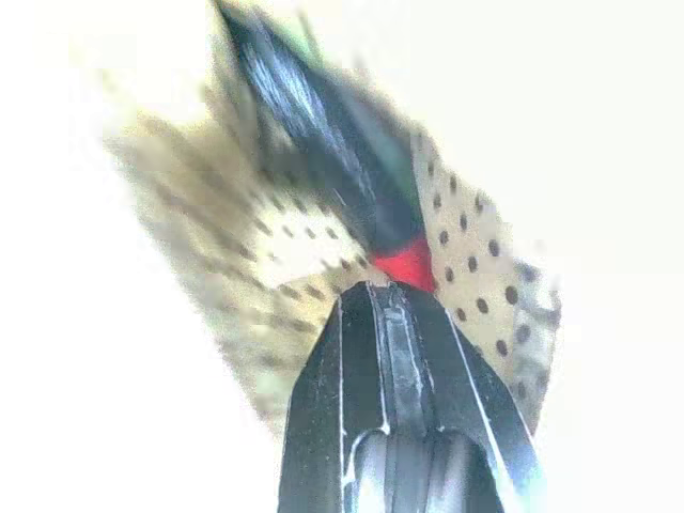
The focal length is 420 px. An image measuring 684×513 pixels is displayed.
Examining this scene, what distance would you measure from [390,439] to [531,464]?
2.0cm

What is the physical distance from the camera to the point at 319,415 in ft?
0.201

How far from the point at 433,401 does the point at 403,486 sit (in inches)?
0.48

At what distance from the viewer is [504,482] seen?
56 millimetres

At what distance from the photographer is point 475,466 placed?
0.057 metres

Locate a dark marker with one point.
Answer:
(405, 265)

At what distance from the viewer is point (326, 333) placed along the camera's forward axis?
0.244 feet

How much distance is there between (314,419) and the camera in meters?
0.062

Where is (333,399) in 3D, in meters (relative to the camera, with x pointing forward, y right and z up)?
(0.061, 0.000, -0.021)

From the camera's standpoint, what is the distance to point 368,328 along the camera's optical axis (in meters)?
0.072

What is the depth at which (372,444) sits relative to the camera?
57 mm

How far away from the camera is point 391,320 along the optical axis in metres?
0.074

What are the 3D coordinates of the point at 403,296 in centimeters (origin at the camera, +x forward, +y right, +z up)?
(8.1, 1.3, -0.8)
